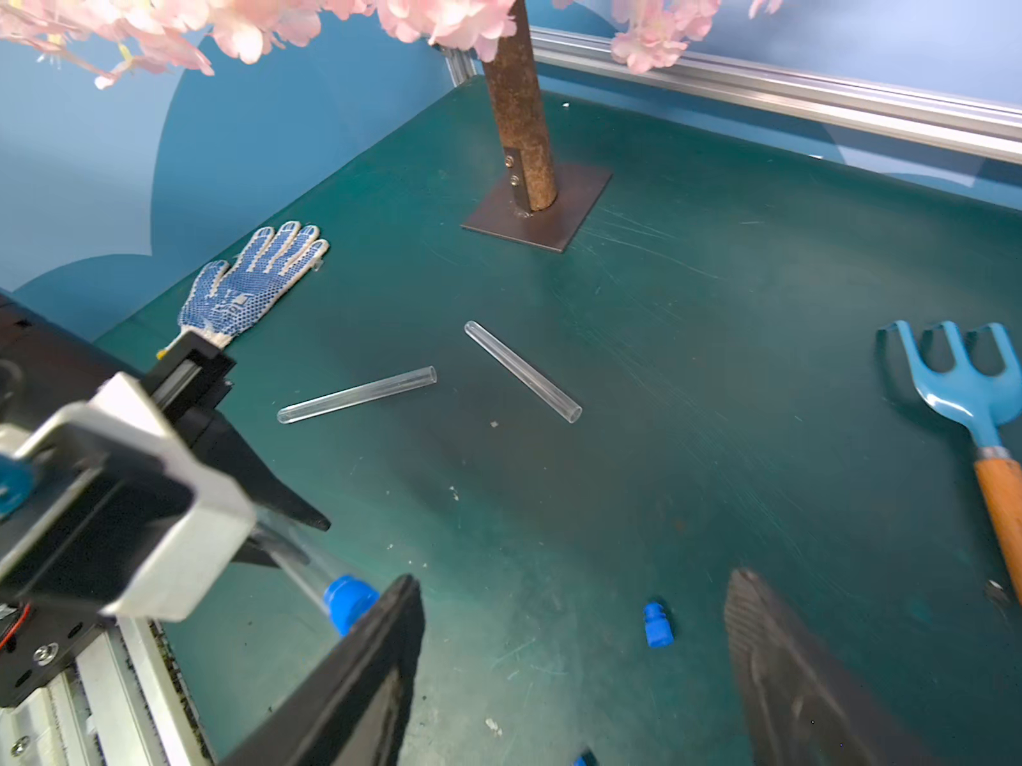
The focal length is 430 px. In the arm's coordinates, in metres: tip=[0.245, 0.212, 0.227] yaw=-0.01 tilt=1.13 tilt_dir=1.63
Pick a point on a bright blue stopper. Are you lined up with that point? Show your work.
Bright blue stopper: at (349, 586)
Going straight down, the gripper lands at: (616, 677)
Gap right in the picture ≈ -0.090 m
Gap up in the picture ≈ 0.016 m
Picture right, in the arm's axes = (cos(yaw), sin(yaw)) = (cos(-0.01), sin(-0.01)) = (1.000, -0.010)
Picture up, in the arm's axes = (-sin(yaw), cos(yaw)) = (0.010, 1.000)
Move = gap right × picture right + gap up × picture up = -0.090 × (1.000, -0.010) + 0.016 × (0.010, 1.000) = (-0.090, 0.017) m
Target = tip + move = (0.245, 0.212) + (-0.090, 0.017) = (0.155, 0.229) m
Distance to move = √((-0.090)² + 0.017²) = 0.092 m
Lined up (within 0.02 m)? 0.092 ≥ 0.02, so no
